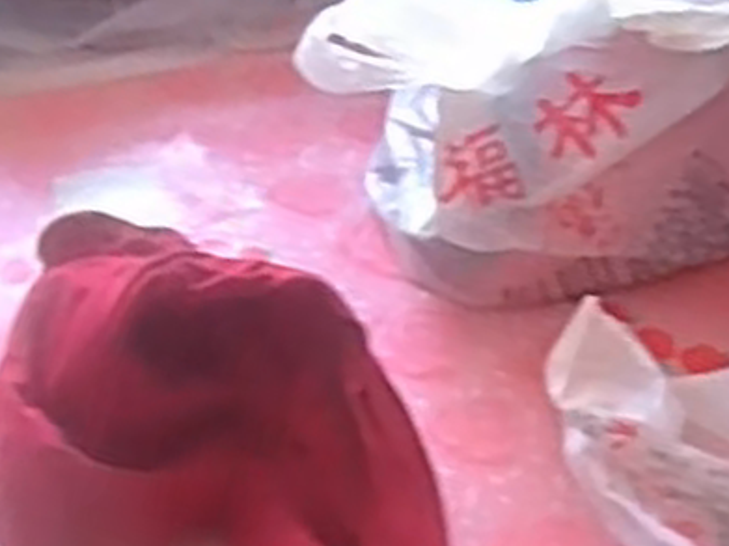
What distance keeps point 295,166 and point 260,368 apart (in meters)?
0.247

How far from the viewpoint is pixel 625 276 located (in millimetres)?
803

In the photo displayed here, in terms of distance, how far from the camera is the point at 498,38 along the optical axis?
71.4cm

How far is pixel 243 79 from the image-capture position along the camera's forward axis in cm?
92.2

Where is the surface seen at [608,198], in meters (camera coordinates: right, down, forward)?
(0.129, -0.041, 0.764)

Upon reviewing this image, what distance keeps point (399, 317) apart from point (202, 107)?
222mm

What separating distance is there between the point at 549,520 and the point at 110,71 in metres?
0.424

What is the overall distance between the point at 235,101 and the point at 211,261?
0.284m

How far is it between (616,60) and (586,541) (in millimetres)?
251

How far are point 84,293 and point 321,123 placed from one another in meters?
0.302

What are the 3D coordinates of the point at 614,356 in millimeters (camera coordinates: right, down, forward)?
(118, 39, 692)

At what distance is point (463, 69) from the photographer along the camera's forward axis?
0.706m

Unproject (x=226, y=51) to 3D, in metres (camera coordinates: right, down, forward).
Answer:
(-0.093, -0.150, 0.940)

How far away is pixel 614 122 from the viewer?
2.485ft

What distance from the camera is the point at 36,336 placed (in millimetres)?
632

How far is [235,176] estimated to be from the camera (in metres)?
0.855

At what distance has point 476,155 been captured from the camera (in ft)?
2.349

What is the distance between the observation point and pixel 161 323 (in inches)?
24.60
